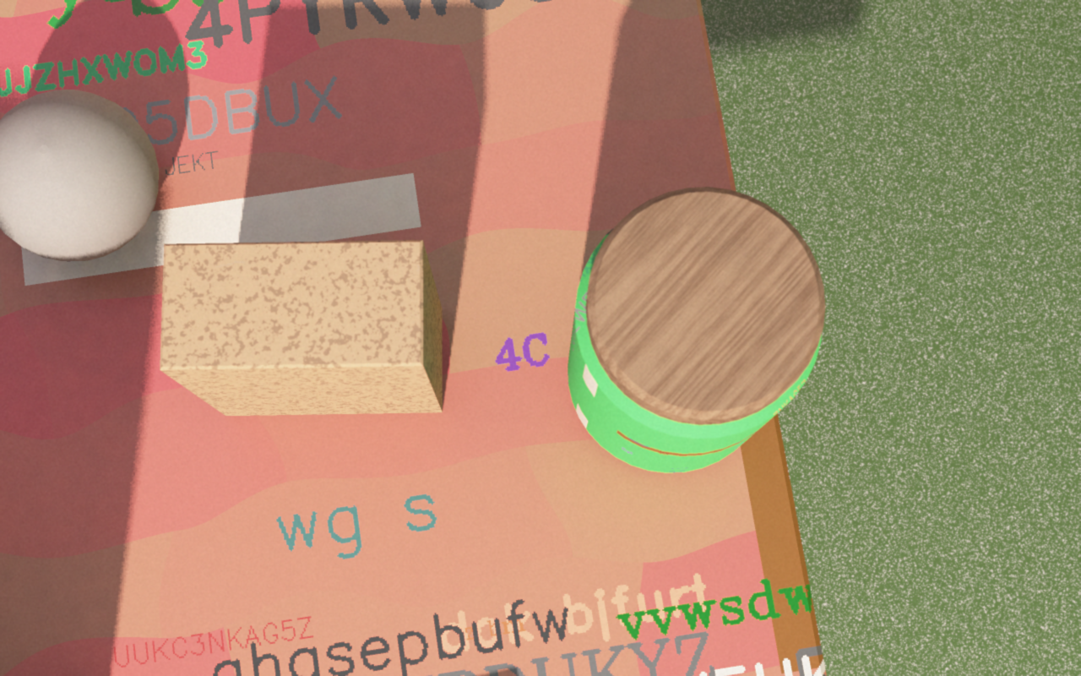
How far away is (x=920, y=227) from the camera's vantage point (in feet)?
4.323

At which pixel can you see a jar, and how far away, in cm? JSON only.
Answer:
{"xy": [692, 328], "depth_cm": 39.8}

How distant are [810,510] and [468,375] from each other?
80.7 centimetres

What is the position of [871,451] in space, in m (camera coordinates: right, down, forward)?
(0.283, 0.097, 1.280)

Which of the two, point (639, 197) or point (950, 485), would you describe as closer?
point (639, 197)

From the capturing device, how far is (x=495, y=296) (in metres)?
0.520

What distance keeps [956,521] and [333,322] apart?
37.56 inches

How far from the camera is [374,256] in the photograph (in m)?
0.426

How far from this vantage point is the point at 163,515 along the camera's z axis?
0.505m

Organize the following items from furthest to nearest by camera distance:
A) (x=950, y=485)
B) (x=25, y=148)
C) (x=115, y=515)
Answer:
(x=950, y=485) → (x=115, y=515) → (x=25, y=148)

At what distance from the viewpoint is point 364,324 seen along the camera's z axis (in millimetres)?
422

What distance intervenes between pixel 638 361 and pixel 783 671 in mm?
155

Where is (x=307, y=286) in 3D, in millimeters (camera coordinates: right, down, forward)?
(-66, -14, 424)

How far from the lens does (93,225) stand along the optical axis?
0.480 m

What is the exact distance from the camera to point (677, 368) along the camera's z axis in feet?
1.299

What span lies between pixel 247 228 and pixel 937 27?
97.9cm

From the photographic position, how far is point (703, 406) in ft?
1.293

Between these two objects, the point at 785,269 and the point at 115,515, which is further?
the point at 115,515
